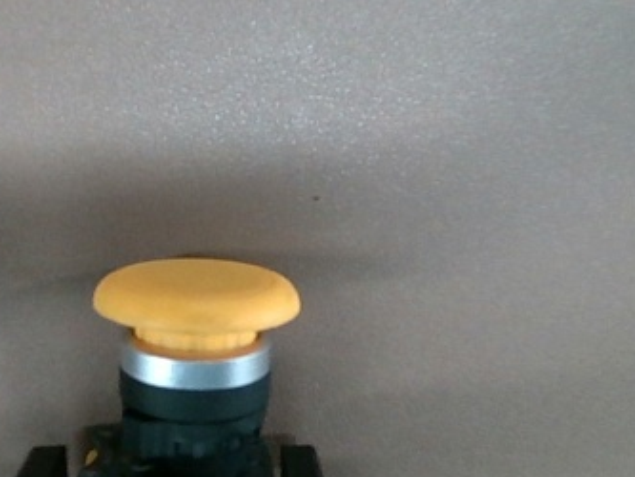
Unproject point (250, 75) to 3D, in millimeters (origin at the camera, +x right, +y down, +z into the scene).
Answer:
(-15, -35, 159)

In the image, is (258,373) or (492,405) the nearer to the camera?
(258,373)

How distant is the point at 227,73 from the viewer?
15.8 centimetres

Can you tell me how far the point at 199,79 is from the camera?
157mm

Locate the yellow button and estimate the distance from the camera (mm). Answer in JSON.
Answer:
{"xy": [193, 403], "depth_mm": 140}

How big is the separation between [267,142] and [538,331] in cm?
7.5

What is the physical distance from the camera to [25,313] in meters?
0.158

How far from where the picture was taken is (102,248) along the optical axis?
0.522ft

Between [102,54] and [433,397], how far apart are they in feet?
0.349

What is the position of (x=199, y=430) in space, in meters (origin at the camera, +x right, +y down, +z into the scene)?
(-0.023, 0.037, 0.142)

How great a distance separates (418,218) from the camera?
0.168 m

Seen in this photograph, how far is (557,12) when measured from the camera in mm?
167

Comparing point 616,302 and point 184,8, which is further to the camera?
point 616,302

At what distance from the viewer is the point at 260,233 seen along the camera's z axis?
0.164 m

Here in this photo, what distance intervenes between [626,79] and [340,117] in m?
0.064

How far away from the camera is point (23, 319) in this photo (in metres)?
0.158
